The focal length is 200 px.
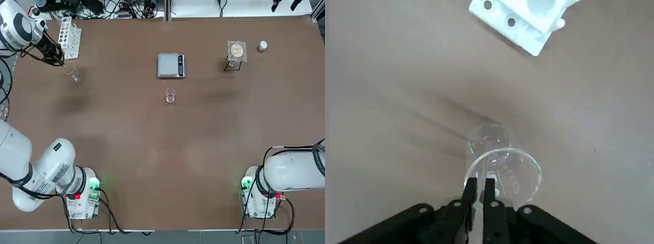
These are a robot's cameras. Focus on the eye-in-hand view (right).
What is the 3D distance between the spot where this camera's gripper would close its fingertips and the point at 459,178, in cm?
14.4

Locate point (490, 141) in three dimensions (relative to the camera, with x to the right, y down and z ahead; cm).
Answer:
(-0.2, 2.4, 28.0)

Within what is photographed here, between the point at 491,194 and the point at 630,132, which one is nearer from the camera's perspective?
the point at 491,194

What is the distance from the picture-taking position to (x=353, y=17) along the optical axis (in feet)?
0.698

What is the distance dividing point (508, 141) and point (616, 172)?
0.672 feet

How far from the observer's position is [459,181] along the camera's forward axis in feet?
0.961

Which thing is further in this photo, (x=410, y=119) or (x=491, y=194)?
(x=410, y=119)

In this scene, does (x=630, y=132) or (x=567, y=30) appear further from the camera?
(x=630, y=132)

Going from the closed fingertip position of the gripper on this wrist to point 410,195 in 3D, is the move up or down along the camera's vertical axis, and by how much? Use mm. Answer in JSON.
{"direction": "down", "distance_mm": 53}

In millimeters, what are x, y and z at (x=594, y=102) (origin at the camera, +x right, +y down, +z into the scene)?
(151, -33, 288)

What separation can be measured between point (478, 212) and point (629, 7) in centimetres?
36.1

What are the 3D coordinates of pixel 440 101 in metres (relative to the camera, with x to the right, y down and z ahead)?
(-0.066, -0.030, 0.254)

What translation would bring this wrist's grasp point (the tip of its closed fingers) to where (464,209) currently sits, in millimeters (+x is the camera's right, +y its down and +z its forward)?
(-7, -4, -47)

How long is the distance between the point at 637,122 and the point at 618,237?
0.238 meters

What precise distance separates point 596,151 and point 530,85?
0.158 meters

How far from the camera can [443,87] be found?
0.816 feet

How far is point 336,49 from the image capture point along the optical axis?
0.219 m

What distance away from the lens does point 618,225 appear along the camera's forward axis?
0.375m

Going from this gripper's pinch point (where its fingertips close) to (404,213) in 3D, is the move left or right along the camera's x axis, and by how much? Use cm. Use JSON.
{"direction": "left", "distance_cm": 3.7}

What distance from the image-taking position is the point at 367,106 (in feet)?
0.792

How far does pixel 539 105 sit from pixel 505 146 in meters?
0.075

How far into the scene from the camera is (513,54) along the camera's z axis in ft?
0.820

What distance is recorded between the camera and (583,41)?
0.259 metres

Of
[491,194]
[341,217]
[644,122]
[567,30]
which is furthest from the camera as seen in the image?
[644,122]

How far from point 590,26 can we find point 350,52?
0.294 m

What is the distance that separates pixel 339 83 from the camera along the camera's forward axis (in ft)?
0.752

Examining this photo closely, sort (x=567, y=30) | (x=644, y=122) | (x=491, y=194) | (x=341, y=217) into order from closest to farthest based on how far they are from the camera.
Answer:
1. (x=491, y=194)
2. (x=567, y=30)
3. (x=341, y=217)
4. (x=644, y=122)
